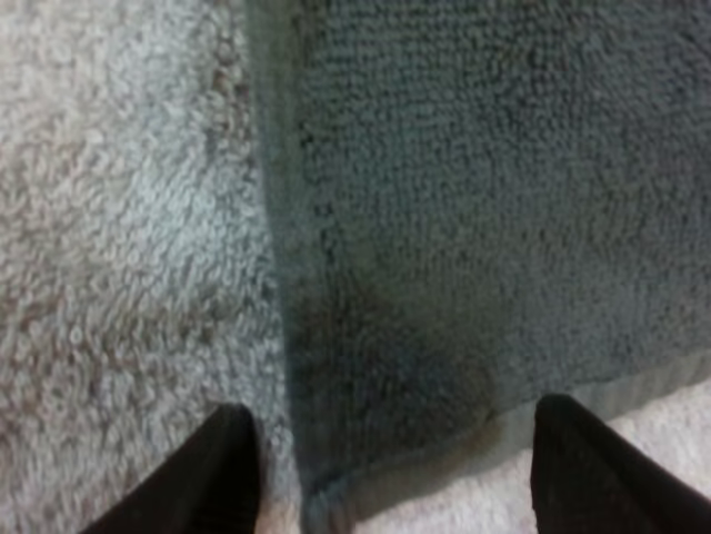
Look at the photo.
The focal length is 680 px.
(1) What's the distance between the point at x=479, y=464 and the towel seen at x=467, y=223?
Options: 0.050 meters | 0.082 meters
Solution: 0.050 meters
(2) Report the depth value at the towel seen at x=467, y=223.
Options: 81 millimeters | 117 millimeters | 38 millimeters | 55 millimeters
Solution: 117 millimeters
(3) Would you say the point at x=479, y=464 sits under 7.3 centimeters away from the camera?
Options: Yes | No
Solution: No
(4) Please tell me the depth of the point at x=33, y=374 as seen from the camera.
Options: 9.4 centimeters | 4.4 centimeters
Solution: 9.4 centimeters
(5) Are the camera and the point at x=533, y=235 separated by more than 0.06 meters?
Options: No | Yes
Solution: Yes
